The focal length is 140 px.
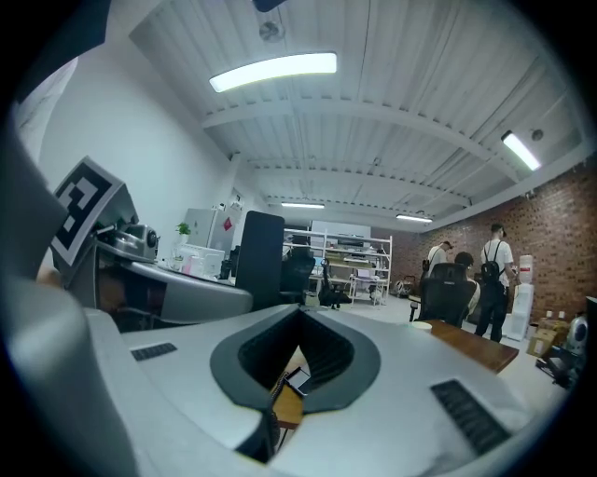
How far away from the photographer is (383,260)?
3.543 meters

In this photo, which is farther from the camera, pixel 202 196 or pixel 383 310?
pixel 383 310

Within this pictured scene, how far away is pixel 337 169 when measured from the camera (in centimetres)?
261.8

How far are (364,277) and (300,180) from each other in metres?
2.823

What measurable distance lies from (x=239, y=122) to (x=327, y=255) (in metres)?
3.485

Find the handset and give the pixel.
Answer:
(298, 379)

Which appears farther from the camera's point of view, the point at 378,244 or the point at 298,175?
the point at 378,244

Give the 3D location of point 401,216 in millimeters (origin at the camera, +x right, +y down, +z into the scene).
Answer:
(2737, -497, 3234)

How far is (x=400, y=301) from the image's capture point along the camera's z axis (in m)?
3.120

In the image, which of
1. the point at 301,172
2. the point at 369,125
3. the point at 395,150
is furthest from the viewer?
the point at 301,172

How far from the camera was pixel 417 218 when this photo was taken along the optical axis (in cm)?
314.2

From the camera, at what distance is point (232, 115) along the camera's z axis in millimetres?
1439

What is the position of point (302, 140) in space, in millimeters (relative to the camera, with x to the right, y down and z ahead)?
(71, -1535, 2017)

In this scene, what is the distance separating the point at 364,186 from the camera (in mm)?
2897

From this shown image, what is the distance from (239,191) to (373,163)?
2595 millimetres

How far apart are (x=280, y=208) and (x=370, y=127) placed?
307.2 cm

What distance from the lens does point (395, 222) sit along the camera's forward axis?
3.774m

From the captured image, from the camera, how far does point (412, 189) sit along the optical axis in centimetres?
250.3
